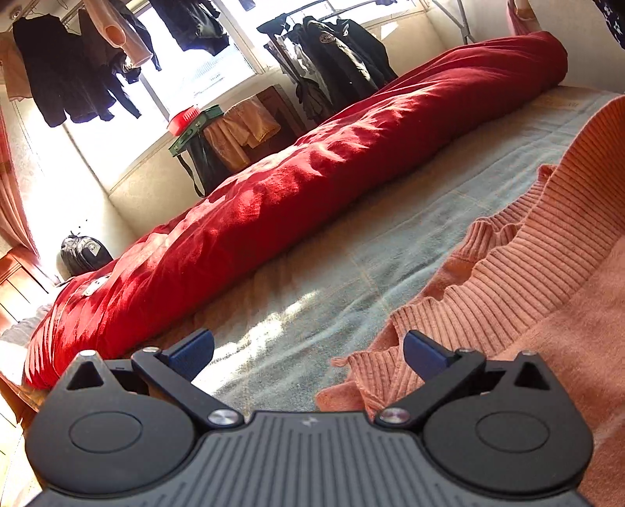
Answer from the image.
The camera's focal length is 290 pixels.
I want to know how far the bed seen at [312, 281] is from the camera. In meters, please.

around 0.360 meters

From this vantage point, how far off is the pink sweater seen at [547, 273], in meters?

around 0.146 meters

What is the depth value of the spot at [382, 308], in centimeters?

around 25.9 centimeters

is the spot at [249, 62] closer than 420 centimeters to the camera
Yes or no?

yes

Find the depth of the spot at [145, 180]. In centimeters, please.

around 194.5 centimeters

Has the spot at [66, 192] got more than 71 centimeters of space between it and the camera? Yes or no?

yes

